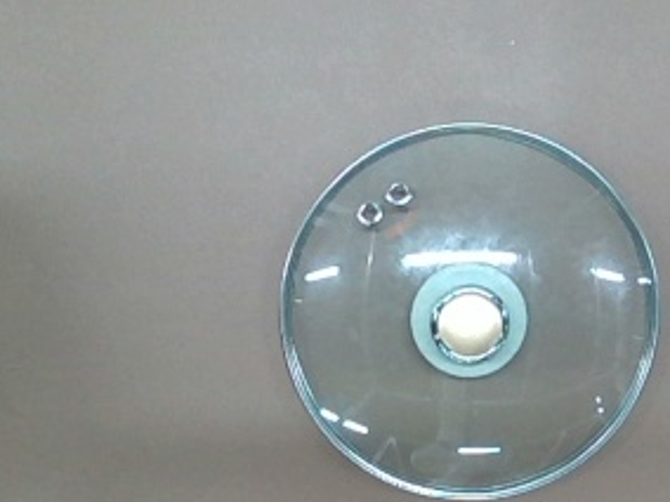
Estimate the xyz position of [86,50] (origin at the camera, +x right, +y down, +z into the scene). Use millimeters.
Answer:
(-153, -122, 604)

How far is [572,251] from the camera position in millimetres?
577

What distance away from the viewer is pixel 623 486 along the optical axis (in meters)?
0.578

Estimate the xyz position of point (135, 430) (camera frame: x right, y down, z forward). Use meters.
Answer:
(-0.130, 0.119, 0.608)

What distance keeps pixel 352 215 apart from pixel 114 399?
7.77 inches

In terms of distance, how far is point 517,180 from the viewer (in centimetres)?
57.9

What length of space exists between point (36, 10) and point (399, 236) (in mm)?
264

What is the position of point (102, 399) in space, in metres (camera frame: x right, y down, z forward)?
(-0.151, 0.099, 0.609)

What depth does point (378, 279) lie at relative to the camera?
0.589 m

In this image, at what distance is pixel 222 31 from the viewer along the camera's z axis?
0.595 m

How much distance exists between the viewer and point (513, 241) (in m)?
0.581

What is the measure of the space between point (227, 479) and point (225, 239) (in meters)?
0.158

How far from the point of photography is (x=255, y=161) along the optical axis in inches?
23.45

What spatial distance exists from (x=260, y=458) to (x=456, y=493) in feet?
0.431

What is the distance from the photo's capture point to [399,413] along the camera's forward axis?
590 mm

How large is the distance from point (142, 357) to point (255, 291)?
8.6cm

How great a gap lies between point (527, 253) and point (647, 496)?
0.181 metres

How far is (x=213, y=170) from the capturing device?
598 millimetres
